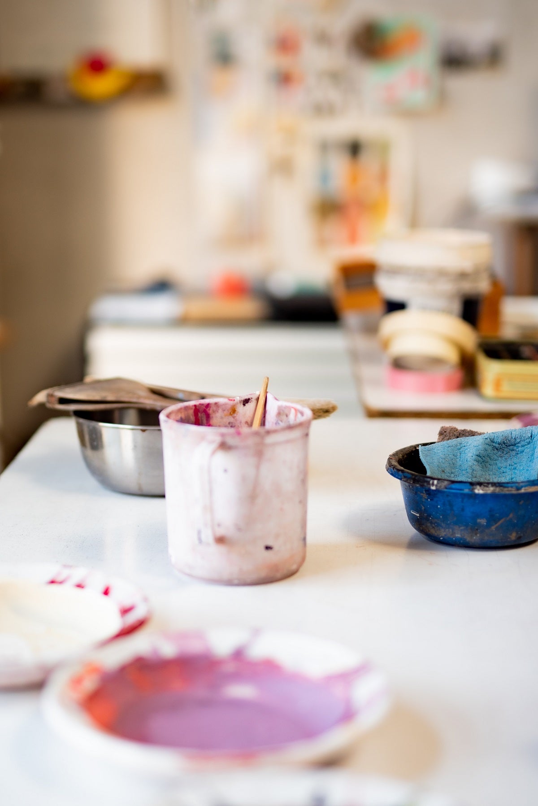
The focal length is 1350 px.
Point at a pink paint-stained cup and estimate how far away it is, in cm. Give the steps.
Pixel: (235, 488)
Edge pixels: (230, 398), (241, 583)
Span in pixels = √((241 - 230)² + (583 - 398)²) = 185 px
Real span ≈ 12.6 cm
Depth = focal length · real span / span in pixels = 1350 · 12.6 / 185 = 91.9 cm
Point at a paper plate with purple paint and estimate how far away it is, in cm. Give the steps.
Pixel: (217, 699)
Edge pixels: (43, 703), (386, 694)
Span in pixels = √((386 - 43)² + (703 - 694)²) = 343 px
Real span ≈ 20.2 cm
Depth = focal length · real span / span in pixels = 1350 · 20.2 / 343 = 79.5 cm
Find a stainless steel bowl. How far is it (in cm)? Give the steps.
Pixel: (123, 449)
Edge pixels: (87, 411), (163, 494)
Span in pixels = √((163 - 87)² + (494 - 411)²) = 113 px
Real span ≈ 8.9 cm
Depth = focal length · real span / span in pixels = 1350 · 8.9 / 113 = 106.3 cm
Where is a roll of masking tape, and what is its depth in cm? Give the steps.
Pixel: (428, 332)
Edge pixels: (379, 325), (476, 340)
Span in pixels = √((476 - 379)² + (340 - 325)²) = 98 px
Real span ≈ 11.3 cm
Depth = focal length · real span / span in pixels = 1350 · 11.3 / 98 = 155.7 cm
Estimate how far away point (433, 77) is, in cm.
242.9
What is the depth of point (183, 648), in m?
0.828
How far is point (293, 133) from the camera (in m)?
2.484
